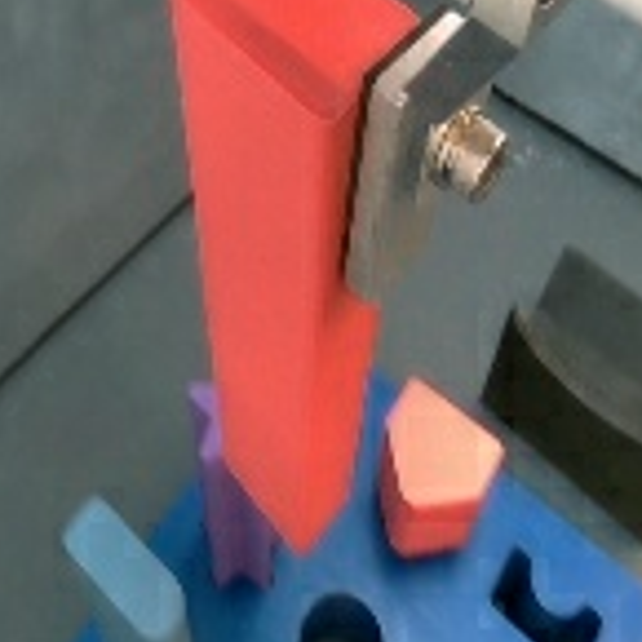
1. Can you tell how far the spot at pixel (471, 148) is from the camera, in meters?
0.119 m.
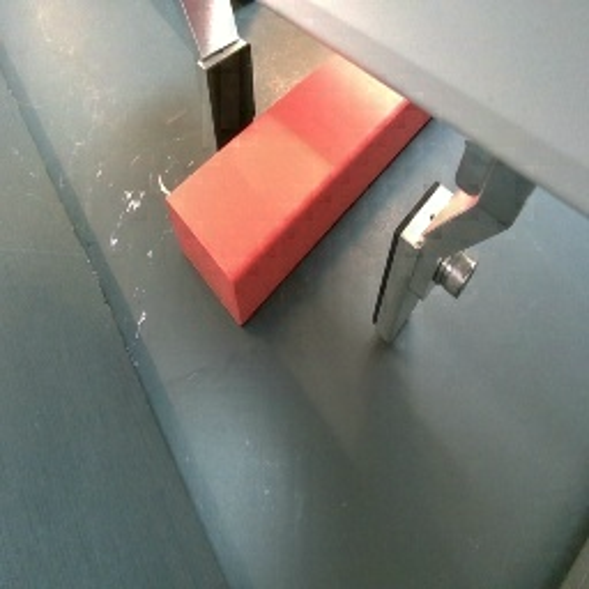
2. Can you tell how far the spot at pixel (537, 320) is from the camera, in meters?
0.136 m.
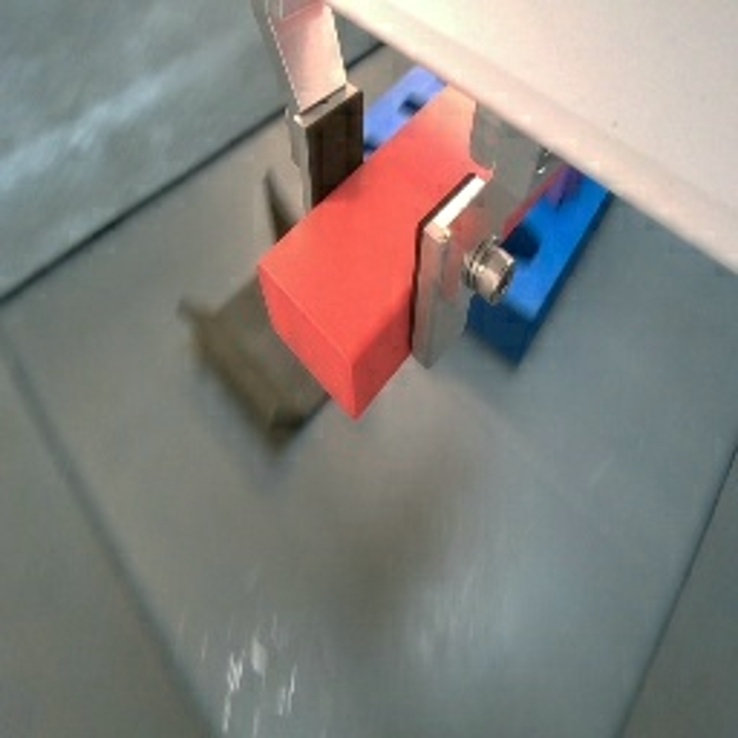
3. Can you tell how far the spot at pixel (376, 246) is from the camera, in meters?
0.126 m.
